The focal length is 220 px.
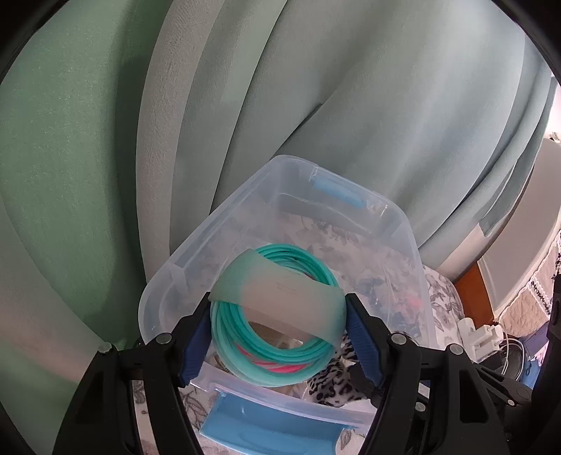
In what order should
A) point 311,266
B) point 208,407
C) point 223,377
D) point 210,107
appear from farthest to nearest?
point 210,107, point 208,407, point 311,266, point 223,377

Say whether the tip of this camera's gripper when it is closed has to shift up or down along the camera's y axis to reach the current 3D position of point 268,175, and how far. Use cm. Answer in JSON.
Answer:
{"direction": "up", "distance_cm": 11.5}

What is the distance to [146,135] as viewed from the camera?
0.477ft

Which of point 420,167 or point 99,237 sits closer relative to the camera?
point 99,237

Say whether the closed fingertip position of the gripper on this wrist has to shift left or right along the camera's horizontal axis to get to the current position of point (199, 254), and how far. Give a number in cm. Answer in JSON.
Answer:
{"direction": "left", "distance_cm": 5.5}

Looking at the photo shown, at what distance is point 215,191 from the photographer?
35.1 centimetres

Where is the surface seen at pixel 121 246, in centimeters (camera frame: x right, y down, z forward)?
(-24.7, 1.0, 27.2)

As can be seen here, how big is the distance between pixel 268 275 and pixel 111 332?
43.3 centimetres

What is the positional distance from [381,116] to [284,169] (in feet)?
0.612

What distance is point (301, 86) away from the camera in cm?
27.3

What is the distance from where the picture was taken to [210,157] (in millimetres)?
279

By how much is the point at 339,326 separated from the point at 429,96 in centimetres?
38.2

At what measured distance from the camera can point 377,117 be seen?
0.283m

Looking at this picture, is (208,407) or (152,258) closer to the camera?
(208,407)

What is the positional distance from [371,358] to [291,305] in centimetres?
4.6

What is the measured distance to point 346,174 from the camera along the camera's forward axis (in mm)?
374

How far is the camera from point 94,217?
0.641 ft

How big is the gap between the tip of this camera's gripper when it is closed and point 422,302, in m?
0.137

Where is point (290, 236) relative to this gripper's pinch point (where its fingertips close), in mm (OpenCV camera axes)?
(22, -43, 304)

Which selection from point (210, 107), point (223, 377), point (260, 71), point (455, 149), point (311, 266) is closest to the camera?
point (223, 377)

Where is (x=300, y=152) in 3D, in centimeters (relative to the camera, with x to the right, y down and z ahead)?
(3.8, -15.8, 36.8)

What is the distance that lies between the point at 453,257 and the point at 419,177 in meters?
0.310

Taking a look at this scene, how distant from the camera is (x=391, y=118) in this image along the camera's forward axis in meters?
0.279

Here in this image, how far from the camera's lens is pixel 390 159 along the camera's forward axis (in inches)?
13.31

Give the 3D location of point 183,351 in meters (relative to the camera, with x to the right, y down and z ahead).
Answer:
(-0.037, 0.043, 0.069)

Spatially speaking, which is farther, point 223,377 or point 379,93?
point 379,93

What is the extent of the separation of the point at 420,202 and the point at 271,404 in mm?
447
